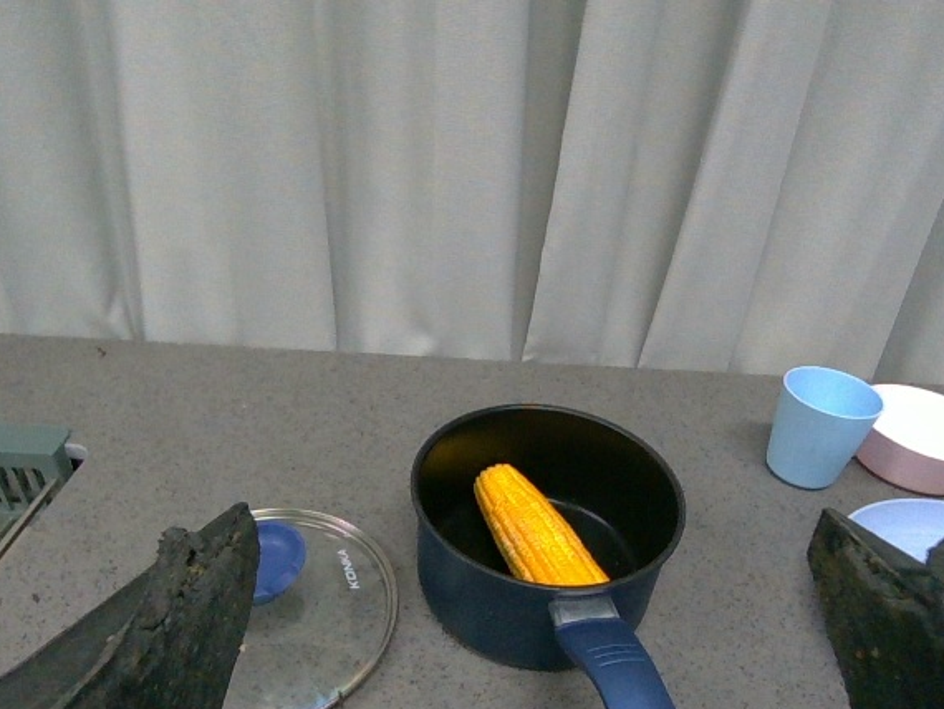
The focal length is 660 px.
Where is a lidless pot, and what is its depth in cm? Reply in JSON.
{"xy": [618, 492], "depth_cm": 47.5}
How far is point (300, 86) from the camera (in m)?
0.560
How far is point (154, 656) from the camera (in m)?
0.071
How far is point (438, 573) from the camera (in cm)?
39.0
